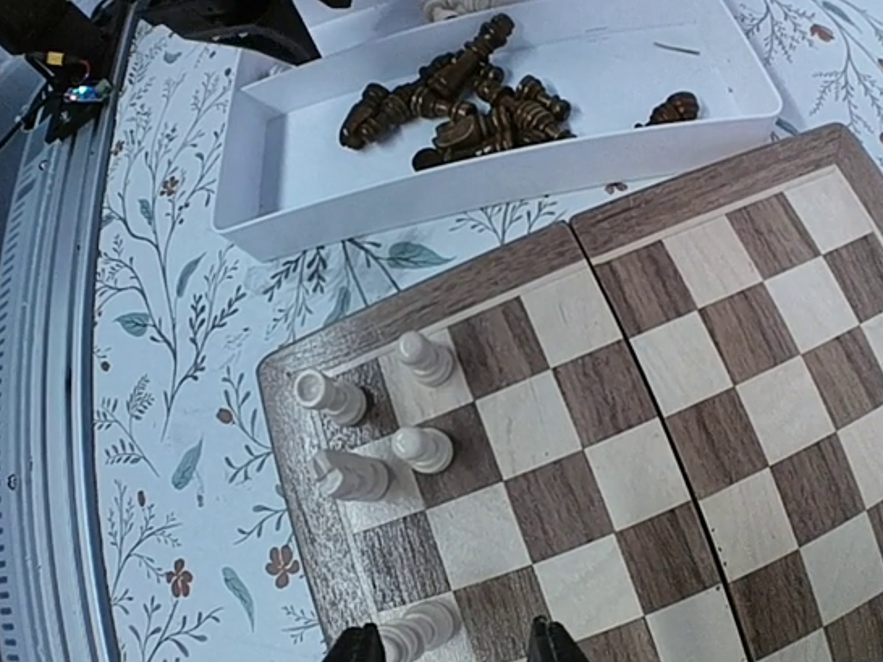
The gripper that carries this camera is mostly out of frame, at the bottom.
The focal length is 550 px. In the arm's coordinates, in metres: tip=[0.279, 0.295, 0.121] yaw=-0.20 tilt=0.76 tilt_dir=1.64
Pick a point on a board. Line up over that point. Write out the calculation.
Board: at (697, 408)
Where the gripper would land: (515, 591)
Offset right in the image: about 0.067 m
Offset up in the image: about 0.058 m
Image right, in the arm's axes = (cos(yaw), sin(yaw)) = (cos(-0.20), sin(-0.20)) = (0.980, -0.199)
Image up, in the arm's axes = (-sin(yaw), cos(yaw)) = (0.199, 0.980)
Move = offset right * image right + offset up * image up = 0.067 * (0.980, -0.199) + 0.058 * (0.199, 0.980) = (0.077, 0.044) m
Target = tip + move = (0.279, 0.295) + (0.077, 0.044) = (0.356, 0.339) m
Distance to move = sqrt(0.077^2 + 0.044^2) = 0.089 m
Lined up before the move (within 0.02 m)? 0.089 >= 0.02, so no
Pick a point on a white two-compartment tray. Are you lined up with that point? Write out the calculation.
White two-compartment tray: at (282, 117)
Where the gripper would land: (515, 591)
Offset right in the image: about -0.126 m
Offset up in the image: about 0.252 m
Image right, in the arm's axes = (cos(yaw), sin(yaw)) = (cos(-0.20), sin(-0.20)) = (0.980, -0.199)
Image up, in the arm's axes = (-sin(yaw), cos(yaw)) = (0.199, 0.980)
Move = offset right * image right + offset up * image up = -0.126 * (0.980, -0.199) + 0.252 * (0.199, 0.980) = (-0.073, 0.272) m
Target = tip + move = (0.279, 0.295) + (-0.073, 0.272) = (0.206, 0.567) m
Distance to move = sqrt((-0.073)^2 + 0.272^2) = 0.282 m
Lined up (within 0.02 m)? 0.282 >= 0.02, so no
